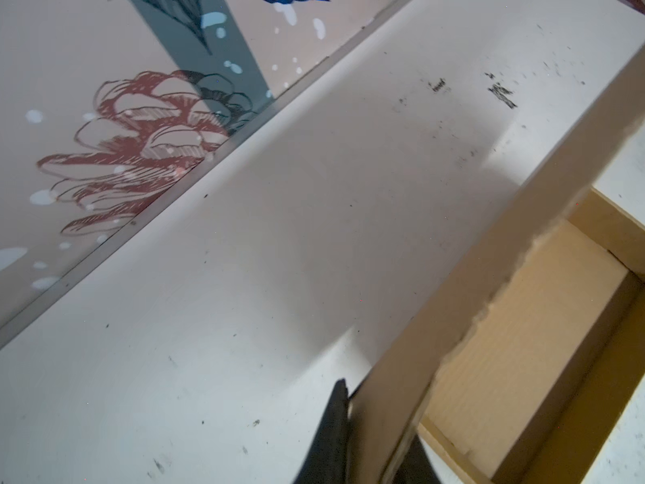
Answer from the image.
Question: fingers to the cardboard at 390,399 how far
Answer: The fingertips are 18 millimetres from the cardboard at 390,399.

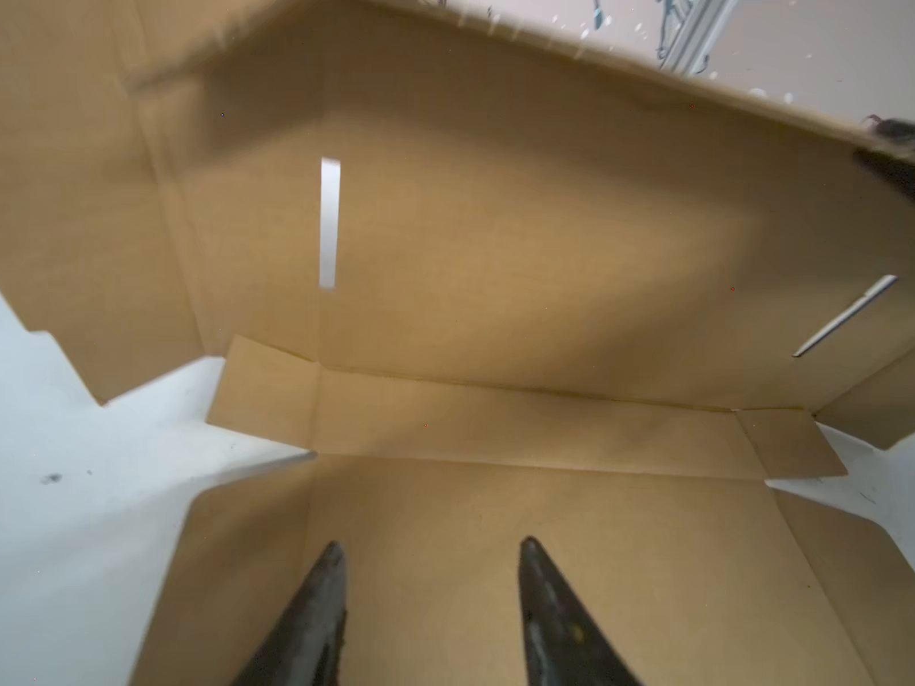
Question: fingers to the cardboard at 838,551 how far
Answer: The fingertips are 268 millimetres from the cardboard at 838,551.

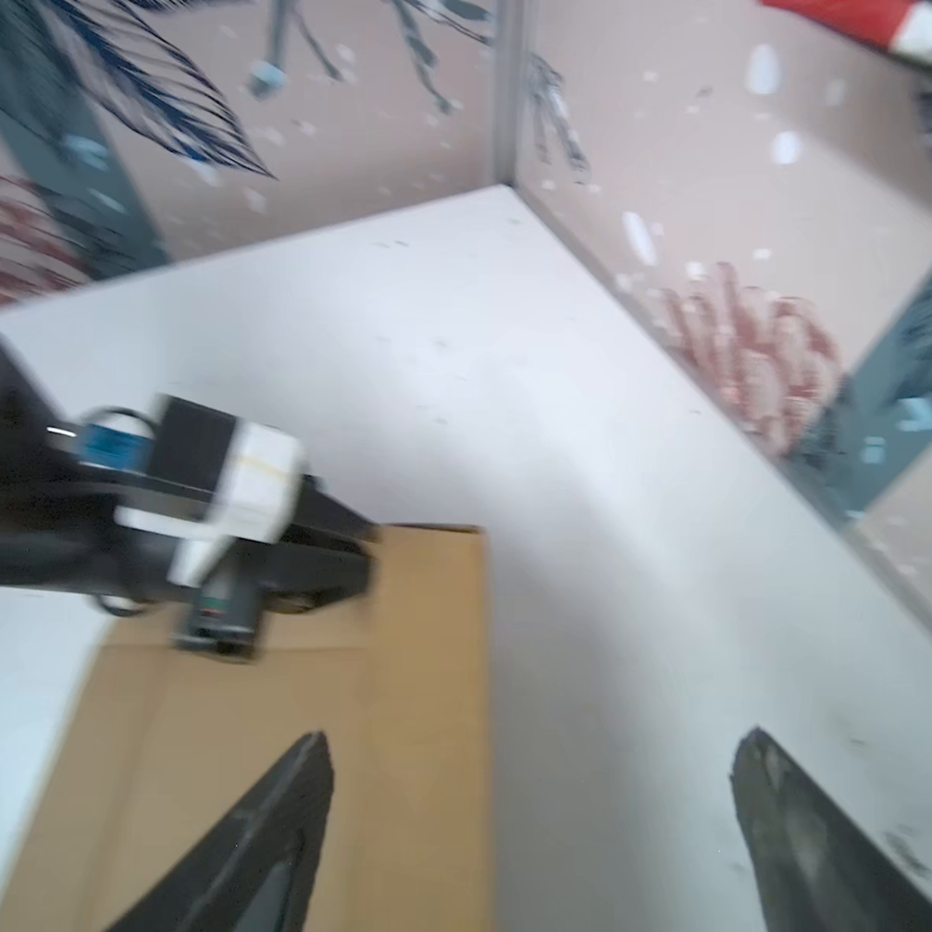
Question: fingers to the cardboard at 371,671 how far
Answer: The fingertips are 139 millimetres from the cardboard at 371,671.

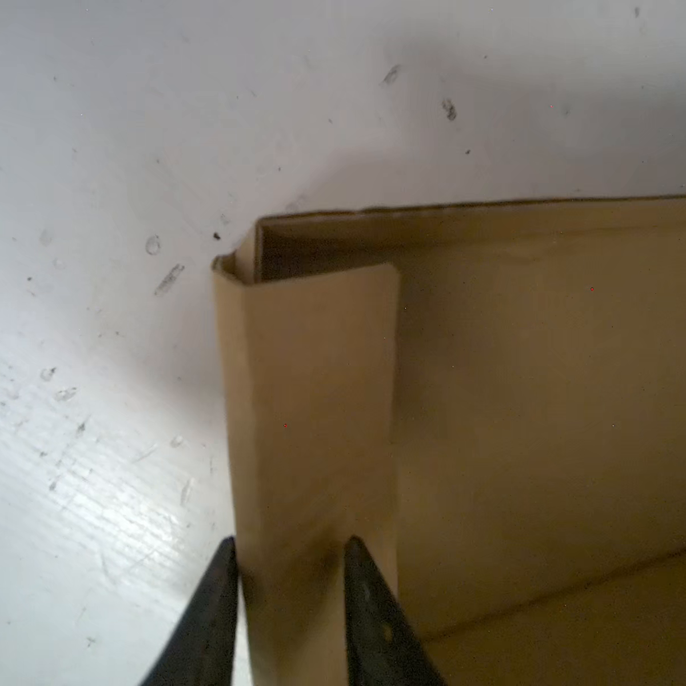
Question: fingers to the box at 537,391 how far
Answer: The fingertips are 119 millimetres from the box at 537,391.

